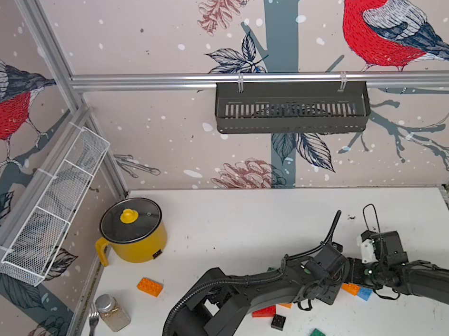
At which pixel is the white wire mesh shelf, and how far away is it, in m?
(58, 196), 0.902 m
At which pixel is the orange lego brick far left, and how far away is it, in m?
(149, 286), 0.972 m
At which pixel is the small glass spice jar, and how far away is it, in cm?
(109, 308), 83.5 cm
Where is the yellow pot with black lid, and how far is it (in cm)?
(134, 229), 98.1 cm
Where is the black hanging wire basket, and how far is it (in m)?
(268, 107), 1.078 m
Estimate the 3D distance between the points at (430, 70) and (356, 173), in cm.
39.0
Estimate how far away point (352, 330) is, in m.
0.904
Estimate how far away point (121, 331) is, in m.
0.909
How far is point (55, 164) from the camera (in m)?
0.823
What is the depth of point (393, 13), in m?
0.845
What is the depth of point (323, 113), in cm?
106.8
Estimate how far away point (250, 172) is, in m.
1.225
